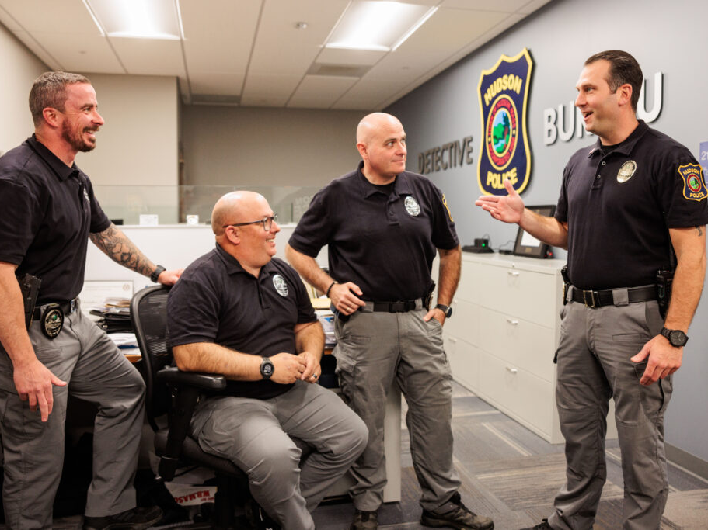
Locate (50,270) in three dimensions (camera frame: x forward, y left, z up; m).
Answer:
(1.78, 0.93, -0.02)

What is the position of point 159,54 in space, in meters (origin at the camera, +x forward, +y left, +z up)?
(5.33, 1.78, 1.93)

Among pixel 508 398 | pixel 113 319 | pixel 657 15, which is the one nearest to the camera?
pixel 113 319

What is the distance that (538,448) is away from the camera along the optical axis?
302cm

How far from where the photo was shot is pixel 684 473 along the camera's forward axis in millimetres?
2715

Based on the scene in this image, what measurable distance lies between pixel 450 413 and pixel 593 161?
1009 mm

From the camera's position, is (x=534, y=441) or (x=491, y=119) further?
(x=491, y=119)

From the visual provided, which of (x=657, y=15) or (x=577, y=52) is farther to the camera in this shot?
(x=577, y=52)

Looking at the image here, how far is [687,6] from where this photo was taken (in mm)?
2794

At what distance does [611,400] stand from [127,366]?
2.44 metres

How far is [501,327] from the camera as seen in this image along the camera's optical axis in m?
3.61

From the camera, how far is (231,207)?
1914 millimetres

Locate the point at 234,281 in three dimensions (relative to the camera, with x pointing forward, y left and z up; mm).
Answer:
(1887, 388, -53)

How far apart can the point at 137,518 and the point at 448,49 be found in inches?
170

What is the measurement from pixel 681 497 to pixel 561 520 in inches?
32.2

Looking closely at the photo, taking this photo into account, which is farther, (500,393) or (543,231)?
(500,393)

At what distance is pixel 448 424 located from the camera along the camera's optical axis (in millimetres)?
2114

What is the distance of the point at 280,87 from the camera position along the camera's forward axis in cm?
670

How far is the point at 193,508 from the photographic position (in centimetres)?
225

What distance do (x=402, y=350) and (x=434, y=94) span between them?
452 centimetres

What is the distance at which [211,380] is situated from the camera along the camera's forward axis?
168 centimetres

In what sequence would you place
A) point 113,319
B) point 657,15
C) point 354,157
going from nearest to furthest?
point 113,319, point 657,15, point 354,157

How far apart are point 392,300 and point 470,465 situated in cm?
118
